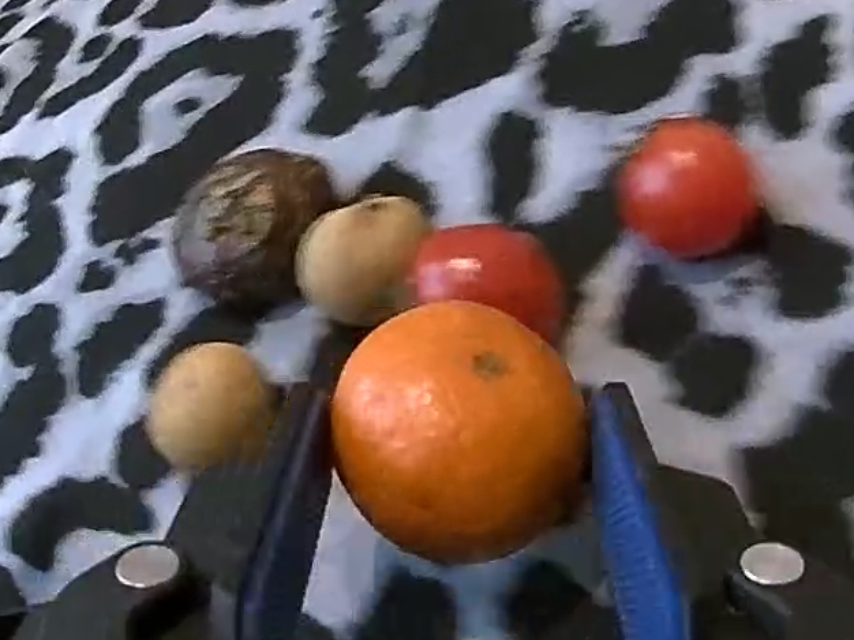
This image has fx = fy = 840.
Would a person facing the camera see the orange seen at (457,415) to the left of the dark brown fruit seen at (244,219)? Yes
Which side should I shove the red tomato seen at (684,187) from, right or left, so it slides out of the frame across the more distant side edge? Right
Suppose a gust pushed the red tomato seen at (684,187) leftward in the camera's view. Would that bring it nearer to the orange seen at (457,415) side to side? Yes
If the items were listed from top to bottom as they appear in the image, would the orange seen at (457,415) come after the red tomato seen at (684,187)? Yes
